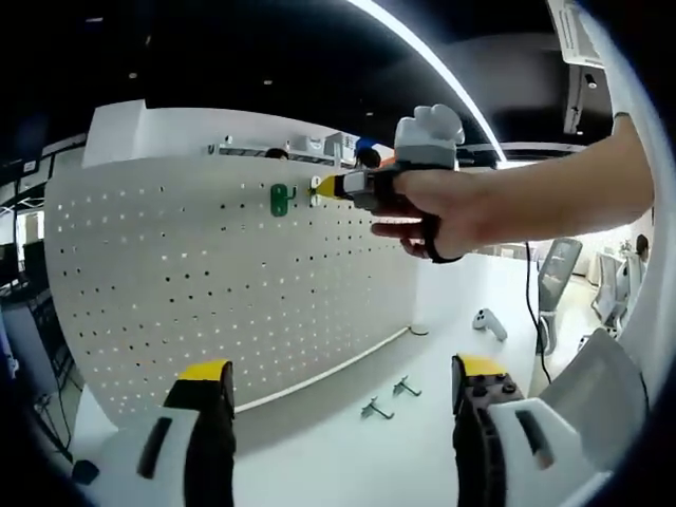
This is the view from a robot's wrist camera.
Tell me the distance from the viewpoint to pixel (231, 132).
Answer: Somewhere near 2.22 metres.
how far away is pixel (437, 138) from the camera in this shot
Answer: Somewhere near 0.19 metres.
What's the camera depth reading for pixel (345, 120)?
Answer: Maybe 3.02 metres.
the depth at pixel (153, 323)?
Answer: Maybe 0.19 metres.
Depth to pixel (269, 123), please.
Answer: It's roughly 2.50 metres from the lens.
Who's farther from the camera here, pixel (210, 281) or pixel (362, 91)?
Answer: Pixel (362, 91) is more distant.
